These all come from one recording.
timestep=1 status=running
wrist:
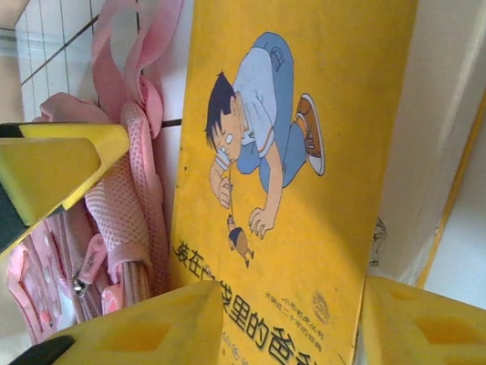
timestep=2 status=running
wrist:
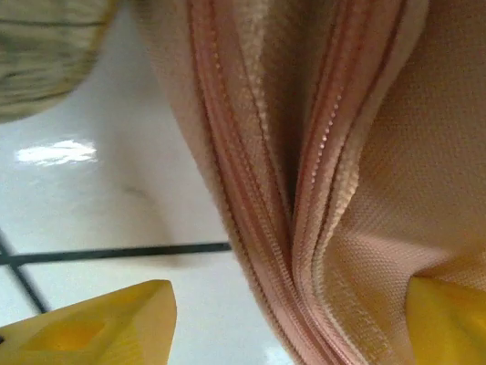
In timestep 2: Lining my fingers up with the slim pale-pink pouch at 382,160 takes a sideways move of two centimetres right.
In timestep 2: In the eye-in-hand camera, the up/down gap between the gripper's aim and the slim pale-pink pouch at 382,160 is four centimetres up.
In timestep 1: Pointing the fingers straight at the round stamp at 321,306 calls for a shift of one centimetre right and two centimetres down.
